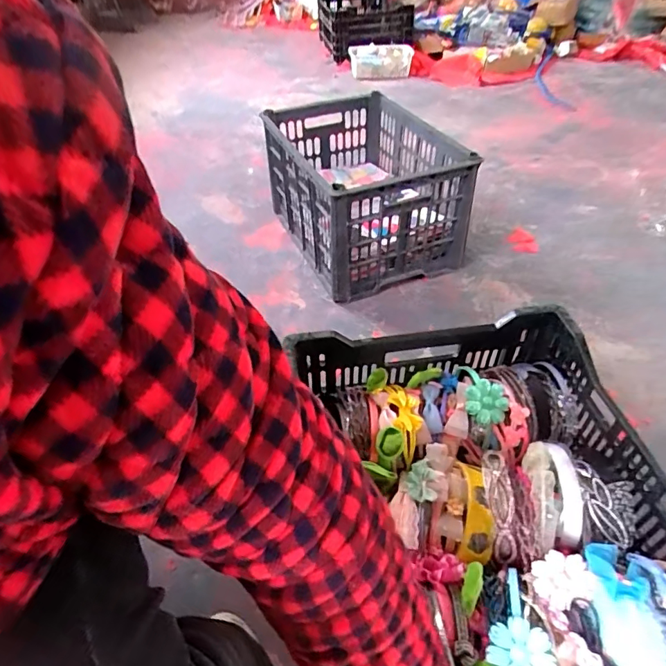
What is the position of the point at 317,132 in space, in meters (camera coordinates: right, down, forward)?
(-0.044, -0.569, 1.337)

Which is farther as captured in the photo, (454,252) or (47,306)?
(454,252)

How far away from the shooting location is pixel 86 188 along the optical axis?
11.4 cm

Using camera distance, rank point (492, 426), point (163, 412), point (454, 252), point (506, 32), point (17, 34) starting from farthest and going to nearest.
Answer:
point (506, 32)
point (454, 252)
point (492, 426)
point (163, 412)
point (17, 34)

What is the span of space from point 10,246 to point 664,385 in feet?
3.404

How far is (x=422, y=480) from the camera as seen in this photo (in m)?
0.560

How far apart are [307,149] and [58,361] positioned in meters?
1.371

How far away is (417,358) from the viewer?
2.290ft

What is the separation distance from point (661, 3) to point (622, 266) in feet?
4.777

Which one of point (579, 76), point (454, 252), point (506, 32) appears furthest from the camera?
point (506, 32)

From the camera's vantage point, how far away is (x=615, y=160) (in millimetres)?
1533

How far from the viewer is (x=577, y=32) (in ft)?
7.254

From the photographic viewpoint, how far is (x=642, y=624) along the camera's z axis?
429 mm

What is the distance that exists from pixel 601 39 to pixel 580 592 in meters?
2.523

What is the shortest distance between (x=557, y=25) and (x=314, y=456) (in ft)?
8.576

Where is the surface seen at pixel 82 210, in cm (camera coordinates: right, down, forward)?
(-6.0, -2.9, 11.3)

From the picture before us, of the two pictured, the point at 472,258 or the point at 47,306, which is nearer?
the point at 47,306

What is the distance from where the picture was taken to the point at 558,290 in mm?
1034

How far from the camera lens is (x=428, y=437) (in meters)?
0.628

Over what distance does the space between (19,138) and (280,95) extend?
2.793 m

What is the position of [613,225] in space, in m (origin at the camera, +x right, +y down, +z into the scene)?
(0.751, -0.289, 1.262)

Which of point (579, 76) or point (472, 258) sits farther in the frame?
point (579, 76)

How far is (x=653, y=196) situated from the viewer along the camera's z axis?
1.277 m
